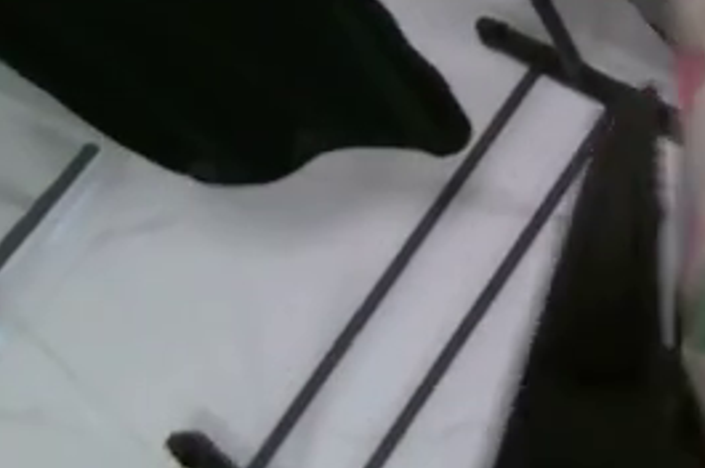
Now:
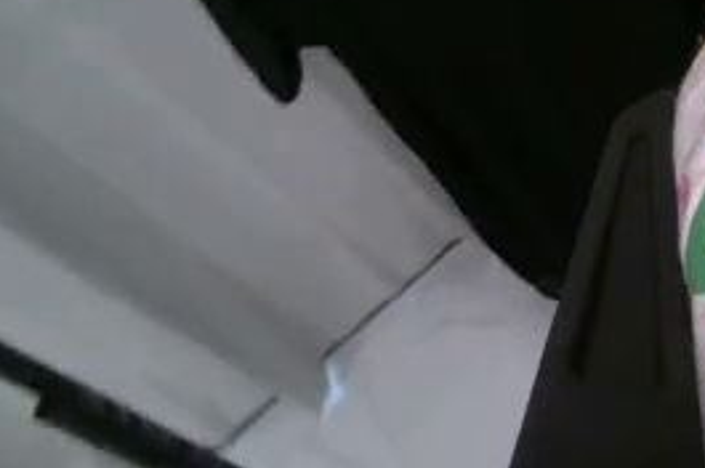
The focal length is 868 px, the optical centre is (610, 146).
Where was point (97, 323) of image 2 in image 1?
out of view
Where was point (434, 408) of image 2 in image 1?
[117, 330]
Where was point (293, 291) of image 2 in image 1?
out of view
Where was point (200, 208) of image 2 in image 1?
out of view
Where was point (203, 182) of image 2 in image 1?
out of view
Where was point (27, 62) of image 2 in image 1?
out of view
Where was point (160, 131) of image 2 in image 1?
out of view
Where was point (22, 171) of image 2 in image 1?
out of view
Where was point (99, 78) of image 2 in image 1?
out of view
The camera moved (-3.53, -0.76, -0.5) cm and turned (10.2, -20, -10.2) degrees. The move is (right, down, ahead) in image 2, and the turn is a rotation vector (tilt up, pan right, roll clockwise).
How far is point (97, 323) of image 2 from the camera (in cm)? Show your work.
In image 1: out of view, so can't triangulate
Depth ≈ 129.6 cm
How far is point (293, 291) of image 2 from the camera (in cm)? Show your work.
In image 1: out of view, so can't triangulate
Depth ≈ 149.1 cm
